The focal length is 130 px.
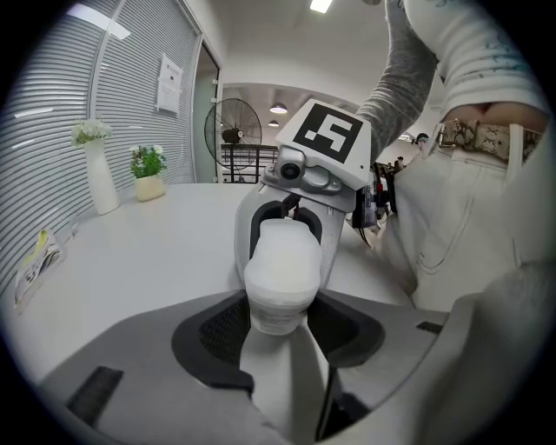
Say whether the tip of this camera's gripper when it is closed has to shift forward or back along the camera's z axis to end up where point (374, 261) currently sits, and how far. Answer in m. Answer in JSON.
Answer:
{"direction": "forward", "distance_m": 0.081}

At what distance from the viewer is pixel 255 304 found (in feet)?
0.251

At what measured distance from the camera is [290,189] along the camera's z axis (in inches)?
5.22

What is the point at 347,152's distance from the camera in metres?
0.098

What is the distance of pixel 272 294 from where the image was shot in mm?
69

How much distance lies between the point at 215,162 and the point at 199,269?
2.582m

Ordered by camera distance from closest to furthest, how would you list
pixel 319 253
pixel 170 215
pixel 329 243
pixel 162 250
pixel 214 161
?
pixel 319 253
pixel 329 243
pixel 162 250
pixel 170 215
pixel 214 161

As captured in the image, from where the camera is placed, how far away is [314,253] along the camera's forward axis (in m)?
0.090

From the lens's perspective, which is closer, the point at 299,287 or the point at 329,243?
the point at 299,287

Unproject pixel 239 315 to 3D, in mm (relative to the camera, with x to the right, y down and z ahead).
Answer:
(-26, 60, 72)

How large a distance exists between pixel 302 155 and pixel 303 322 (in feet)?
0.548

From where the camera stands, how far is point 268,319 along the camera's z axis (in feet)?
0.266

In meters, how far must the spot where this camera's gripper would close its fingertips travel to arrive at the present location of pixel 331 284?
0.076

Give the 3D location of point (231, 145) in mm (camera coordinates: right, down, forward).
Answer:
(-577, -947, 1394)

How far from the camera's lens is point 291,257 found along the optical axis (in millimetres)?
83

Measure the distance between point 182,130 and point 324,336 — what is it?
1744mm

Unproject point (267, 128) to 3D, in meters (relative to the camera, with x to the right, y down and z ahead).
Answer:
(-0.310, -2.495, 2.958)

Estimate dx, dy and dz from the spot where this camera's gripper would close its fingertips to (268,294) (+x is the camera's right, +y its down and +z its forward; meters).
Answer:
(-0.014, -0.013, -0.041)

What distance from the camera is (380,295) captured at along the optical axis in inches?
5.31

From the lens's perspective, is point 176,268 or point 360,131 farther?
point 176,268

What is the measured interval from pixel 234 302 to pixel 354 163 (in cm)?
13.8

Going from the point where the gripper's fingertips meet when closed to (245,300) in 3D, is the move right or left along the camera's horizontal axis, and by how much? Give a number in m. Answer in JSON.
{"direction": "left", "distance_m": 0.031}

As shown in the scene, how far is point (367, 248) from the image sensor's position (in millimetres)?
222

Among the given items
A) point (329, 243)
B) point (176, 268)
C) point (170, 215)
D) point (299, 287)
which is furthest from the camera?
point (170, 215)

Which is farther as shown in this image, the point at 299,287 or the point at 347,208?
the point at 347,208

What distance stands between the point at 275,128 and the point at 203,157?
2.090m

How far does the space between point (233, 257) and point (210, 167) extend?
8.422ft
